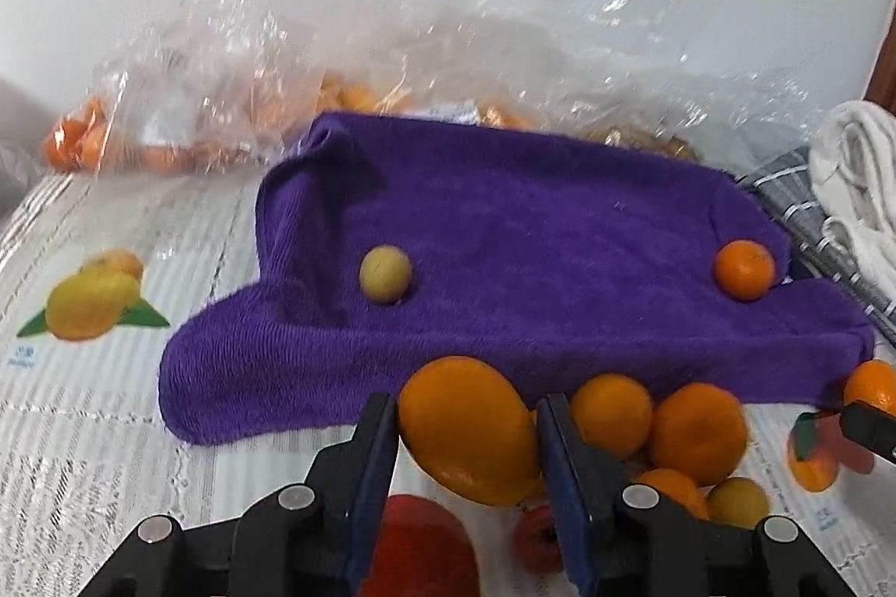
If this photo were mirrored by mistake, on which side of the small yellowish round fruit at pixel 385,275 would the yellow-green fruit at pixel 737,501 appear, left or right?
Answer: left
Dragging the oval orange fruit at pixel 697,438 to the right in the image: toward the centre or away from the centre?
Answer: away from the centre
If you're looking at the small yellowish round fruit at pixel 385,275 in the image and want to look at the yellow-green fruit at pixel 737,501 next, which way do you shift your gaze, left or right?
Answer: right
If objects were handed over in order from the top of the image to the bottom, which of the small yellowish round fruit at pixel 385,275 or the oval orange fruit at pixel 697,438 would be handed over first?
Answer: the small yellowish round fruit
